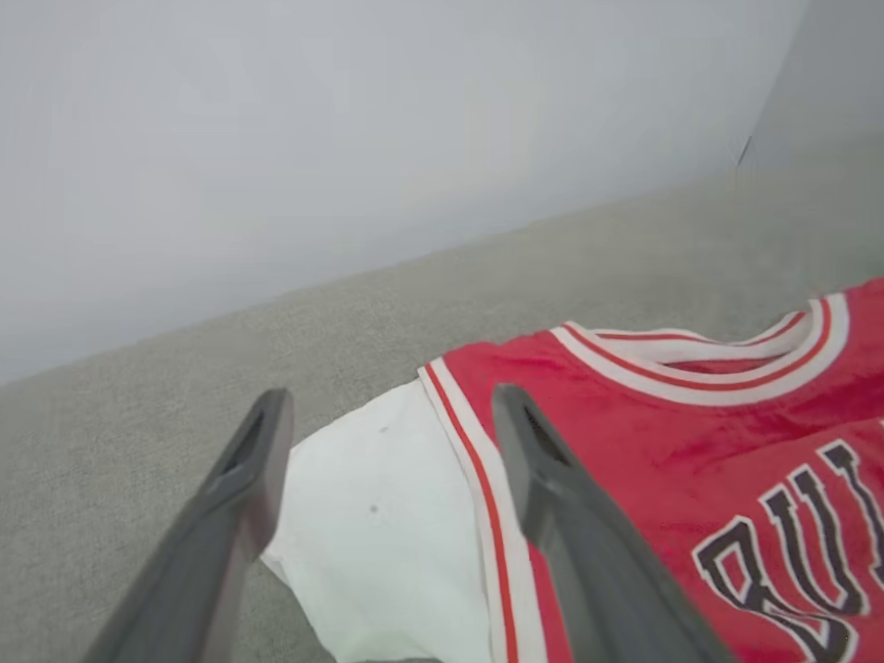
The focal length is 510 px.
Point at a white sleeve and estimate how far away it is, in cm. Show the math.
Pixel: (373, 551)
Opposite edges: (350, 413), (387, 660)
Size in pixels = sqrt((387 - 350)**2 + (660 - 413)**2) = 250 px
Physical size ~ 11.4 cm
Distance = focal length * physical size / size in pixels = 510 * 11.4 / 250 = 23.3 cm
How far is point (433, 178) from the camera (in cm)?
46.5
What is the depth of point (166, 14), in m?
0.327
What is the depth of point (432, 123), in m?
0.432
